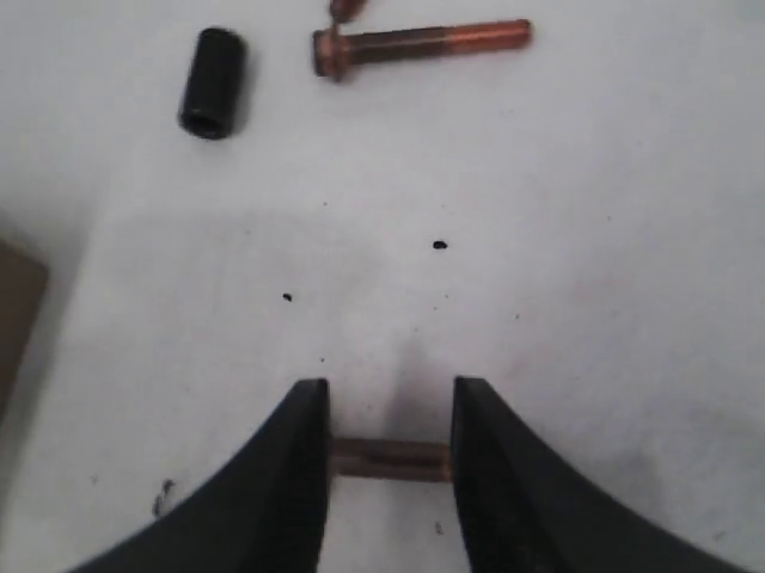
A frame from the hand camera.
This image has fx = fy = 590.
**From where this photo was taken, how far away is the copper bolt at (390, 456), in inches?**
Approx. 7 in

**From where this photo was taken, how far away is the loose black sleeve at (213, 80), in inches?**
Approx. 8 in

